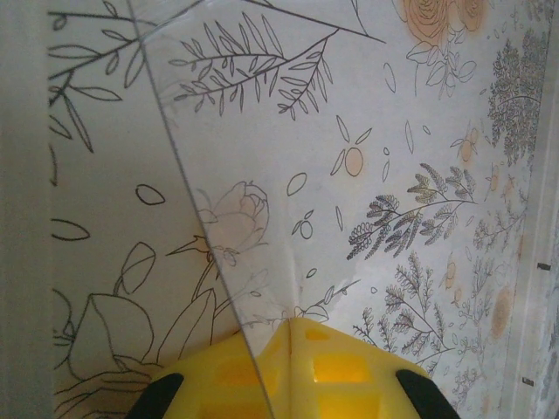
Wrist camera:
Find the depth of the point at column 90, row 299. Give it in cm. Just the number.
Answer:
6.2
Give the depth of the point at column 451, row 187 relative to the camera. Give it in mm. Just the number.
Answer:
159
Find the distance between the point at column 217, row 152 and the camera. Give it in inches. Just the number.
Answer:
3.0
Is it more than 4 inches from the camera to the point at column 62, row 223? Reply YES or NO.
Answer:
NO.
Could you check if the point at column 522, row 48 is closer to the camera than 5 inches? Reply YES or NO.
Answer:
NO.
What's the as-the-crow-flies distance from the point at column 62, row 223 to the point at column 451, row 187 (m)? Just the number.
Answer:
0.155
